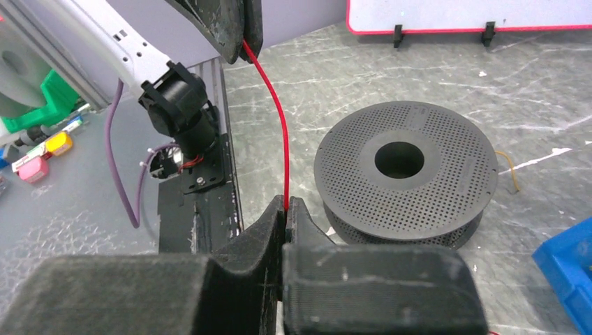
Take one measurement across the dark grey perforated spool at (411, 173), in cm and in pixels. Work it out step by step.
Physical span: about 19.2 cm
Edge pixels: (315, 169), (496, 177)
Span in pixels = sqrt((496 - 315)^2 + (177 - 169)^2) = 181 px
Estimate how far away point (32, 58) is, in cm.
66.2
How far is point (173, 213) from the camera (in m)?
0.456
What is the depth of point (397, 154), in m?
0.369
